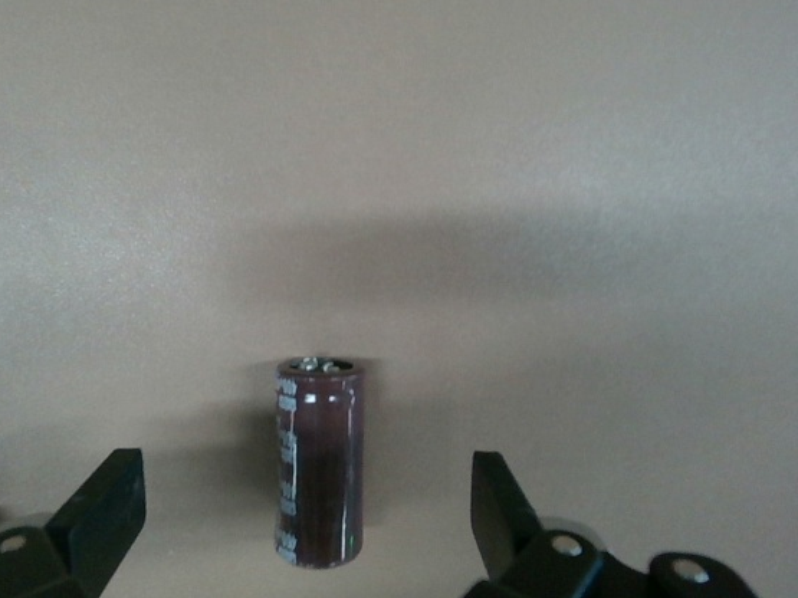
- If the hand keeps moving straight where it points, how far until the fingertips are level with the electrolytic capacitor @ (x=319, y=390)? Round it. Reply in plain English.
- To be level with the electrolytic capacitor @ (x=319, y=390), the gripper must still advance 1 centimetre.
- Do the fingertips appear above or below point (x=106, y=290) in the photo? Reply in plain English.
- The fingertips appear below point (x=106, y=290) in the photo.
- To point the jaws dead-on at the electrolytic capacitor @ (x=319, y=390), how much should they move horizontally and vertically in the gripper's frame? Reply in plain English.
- To center the electrolytic capacitor @ (x=319, y=390) on the tool axis, the gripper moves 0.3 centimetres right and 2.5 centimetres up.
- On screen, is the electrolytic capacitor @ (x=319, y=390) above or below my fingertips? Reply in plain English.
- The electrolytic capacitor @ (x=319, y=390) appears above the fingertips in the frame.
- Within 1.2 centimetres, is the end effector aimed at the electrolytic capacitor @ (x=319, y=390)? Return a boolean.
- false
